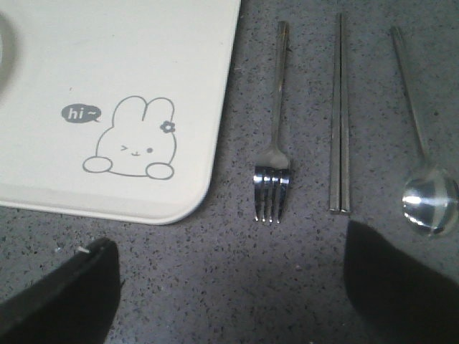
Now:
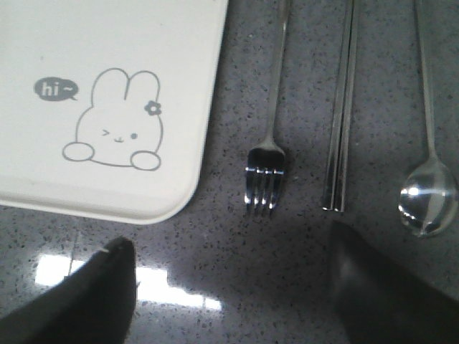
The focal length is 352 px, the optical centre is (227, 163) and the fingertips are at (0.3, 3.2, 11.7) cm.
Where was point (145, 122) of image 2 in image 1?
[160, 139]
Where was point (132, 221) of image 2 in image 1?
[144, 223]
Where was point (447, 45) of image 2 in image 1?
[428, 73]
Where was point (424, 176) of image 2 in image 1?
[425, 180]
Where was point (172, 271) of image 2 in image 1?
[183, 275]
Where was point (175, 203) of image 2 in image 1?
[186, 207]
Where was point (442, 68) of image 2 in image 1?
[425, 91]
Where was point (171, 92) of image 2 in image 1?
[184, 113]
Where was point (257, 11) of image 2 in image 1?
[258, 51]
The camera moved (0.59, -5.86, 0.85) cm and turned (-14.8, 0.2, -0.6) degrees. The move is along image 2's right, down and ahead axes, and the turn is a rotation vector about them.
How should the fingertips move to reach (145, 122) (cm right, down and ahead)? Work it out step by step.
Same point in image 1: (160, 139)
Lens distortion: small
Corrected for the turn = (160, 139) rotated by (14.8, -0.2, 0.6) degrees = (156, 43)
Parallax in y = 43 − 122 = -79 px
Pixels from centre = 43 − 163 = -120 px
Depth = (focal length × move down − pixels from centre × move ahead) / parallax = (352 × (-5.86) − (-120) × 0.85) / (-79) = (-2062.72 − (-102)) / (-79) = -1960.72 / (-79) = 24.8 cm
Right of the camera = (x − centre x) × depth / focal length = (145 − 227) × 24.8 / 352 = -5.8 cm
Down from the camera = (y − centre y) × depth / focal length = (122 − 163) × 24.8 / 352 = -2.9 cm
Offset = (right, down, depth) − fingertips = (-5.8, -2.9, 24.8) − (0.3, 3.2, 11.7) = (-6.1, -6.1, 13.1) cm
Would the fingertips close on that exact spot? no
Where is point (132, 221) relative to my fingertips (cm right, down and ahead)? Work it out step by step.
Same point in image 1: (144, 223)
Lens distortion: small
Corrected for the turn = (144, 223) rotated by (14.8, -0.2, 0.6) degrees = (143, 131)
Parallax in y = 131 − 221 = -90 px
Pixels from centre = 131 − 163 = -32 px
Depth = (focal length × move down − pixels from centre × move ahead) / parallax = (352 × (-5.86) − (-32) × 0.85) / (-90) = (-2062.72 − (-27.2)) / (-90) = -2035.52 / (-90) = 22.6 cm
Right of the camera = (x − centre x) × depth / focal length = (132 − 227) × 22.6 / 352 = -6.1 cm
Down from the camera = (y − centre y) × depth / focal length = (221 − 163) × 22.6 / 352 = 3.7 cm
Offset = (right, down, depth) − fingertips = (-6.1, 3.7, 22.6) − (0.3, 3.2, 11.7) = (-6.4, 0.5, 10.9) cm
Would the fingertips close on that exact spot? no
